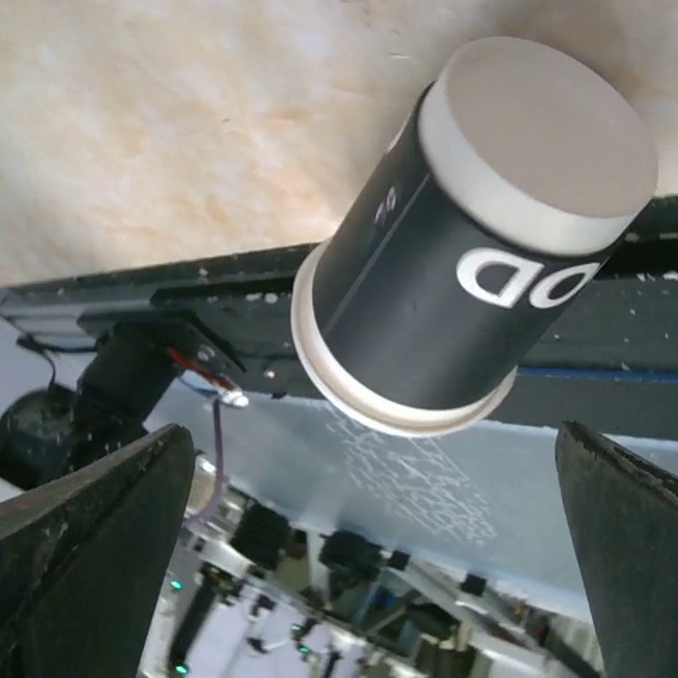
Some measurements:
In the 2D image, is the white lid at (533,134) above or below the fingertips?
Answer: Above.
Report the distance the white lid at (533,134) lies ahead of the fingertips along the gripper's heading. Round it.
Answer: Roughly 5cm.
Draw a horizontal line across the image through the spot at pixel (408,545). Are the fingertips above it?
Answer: Yes.
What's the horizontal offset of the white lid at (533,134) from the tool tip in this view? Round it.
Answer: Right: 4cm.
